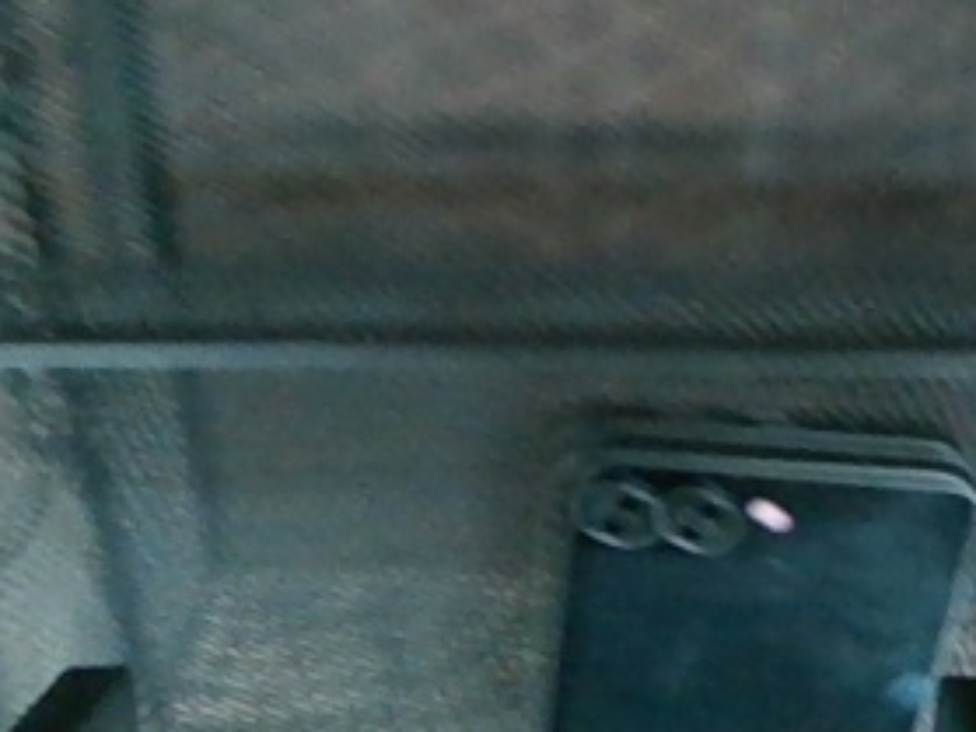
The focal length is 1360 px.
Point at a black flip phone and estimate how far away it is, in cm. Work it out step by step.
Location: (753, 625)
Endpoints: (566, 606), (947, 628)
Apparent size = √((947 − 566)² + (628 − 606)²) = 382 px
Physical size ≈ 7.0 cm
Depth = focal length × physical size / apparent size = 1360 × 7.0 / 382 = 24.9 cm
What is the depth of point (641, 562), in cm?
24.1
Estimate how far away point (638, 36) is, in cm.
33.3
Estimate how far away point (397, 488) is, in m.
0.394
